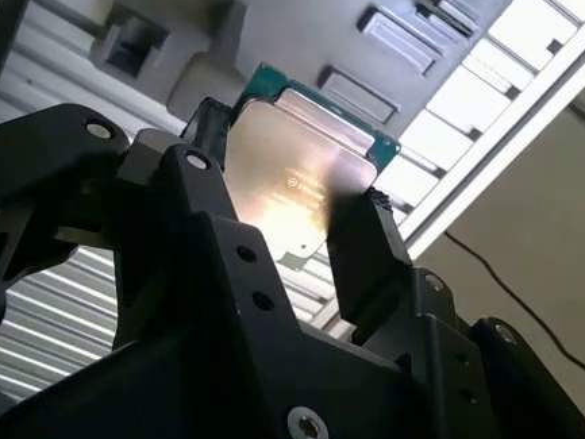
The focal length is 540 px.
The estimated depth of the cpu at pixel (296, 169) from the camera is 0.140 m.
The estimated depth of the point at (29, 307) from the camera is 0.486 m.
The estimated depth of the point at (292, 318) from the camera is 0.079 m.
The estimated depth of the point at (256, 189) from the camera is 0.141 m.
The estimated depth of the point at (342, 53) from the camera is 0.355 m.
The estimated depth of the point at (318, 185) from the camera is 0.144 m.
